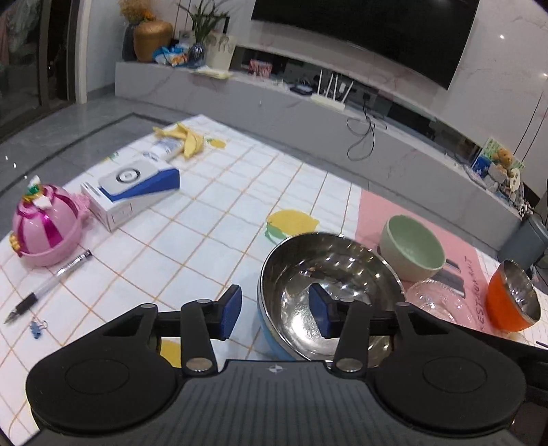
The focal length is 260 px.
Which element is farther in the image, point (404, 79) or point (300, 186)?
point (404, 79)

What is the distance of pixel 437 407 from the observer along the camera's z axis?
0.037m

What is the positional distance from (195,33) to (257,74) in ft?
1.689

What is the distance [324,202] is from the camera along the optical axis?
379 mm

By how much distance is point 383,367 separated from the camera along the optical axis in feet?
0.182

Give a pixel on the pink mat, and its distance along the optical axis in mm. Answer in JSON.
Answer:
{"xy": [372, 212], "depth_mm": 395}

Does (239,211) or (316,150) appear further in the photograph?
(316,150)

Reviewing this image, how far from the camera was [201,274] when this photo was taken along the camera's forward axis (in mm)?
242

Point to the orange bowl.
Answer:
[514,297]

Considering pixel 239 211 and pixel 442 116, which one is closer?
pixel 239 211

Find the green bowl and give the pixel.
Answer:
[413,251]

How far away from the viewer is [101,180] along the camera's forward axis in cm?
25.7

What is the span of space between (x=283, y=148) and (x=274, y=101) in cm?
27.3

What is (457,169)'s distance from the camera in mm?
1167

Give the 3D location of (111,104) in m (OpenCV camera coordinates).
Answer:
(-1.219, -0.927, 1.451)

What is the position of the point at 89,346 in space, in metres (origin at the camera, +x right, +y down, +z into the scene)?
(-0.056, 0.035, 0.056)

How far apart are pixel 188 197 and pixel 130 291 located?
15.0cm

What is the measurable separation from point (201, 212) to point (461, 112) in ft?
5.246

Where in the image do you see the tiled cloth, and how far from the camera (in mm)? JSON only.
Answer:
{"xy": [192, 222], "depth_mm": 288}

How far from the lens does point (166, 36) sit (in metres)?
1.285

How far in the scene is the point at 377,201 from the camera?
1.401 ft
